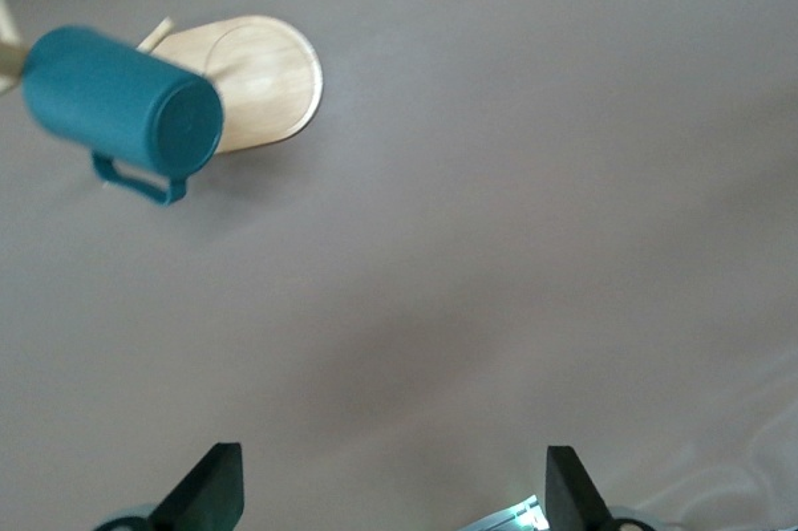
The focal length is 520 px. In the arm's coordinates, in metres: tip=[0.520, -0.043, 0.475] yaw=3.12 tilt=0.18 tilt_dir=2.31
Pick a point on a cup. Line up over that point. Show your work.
Cup: at (120, 102)
Spot straight below the gripper: (371, 228)
Offset right in the picture ≈ -0.158 m
Offset up in the picture ≈ 0.129 m
Picture right, in the arm's axes = (cos(yaw), sin(yaw)) = (cos(3.12), sin(3.12)) = (-1.000, 0.022)
Picture up, in the arm's axes = (-sin(yaw), cos(yaw)) = (-0.022, -1.000)
Move = offset right × picture right + offset up × picture up = -0.158 × (-1.000, 0.022) + 0.129 × (-0.022, -1.000) = (0.155, -0.132) m
Target = tip + move = (0.520, -0.043) + (0.155, -0.132) = (0.675, -0.175) m
Distance to move = √(0.155² + (-0.132)²) = 0.204 m
Lined up before moving (within 0.02 m)? 0.204 ≥ 0.02, so no
